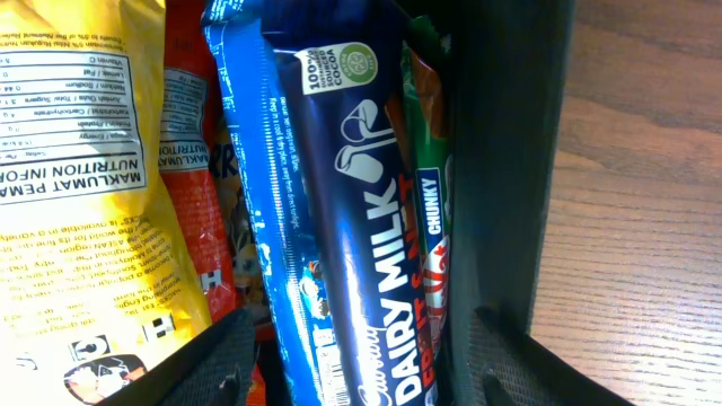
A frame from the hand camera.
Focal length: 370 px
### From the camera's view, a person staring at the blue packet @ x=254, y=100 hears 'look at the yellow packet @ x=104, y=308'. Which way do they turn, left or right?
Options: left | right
left

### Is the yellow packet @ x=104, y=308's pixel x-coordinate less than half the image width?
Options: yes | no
yes

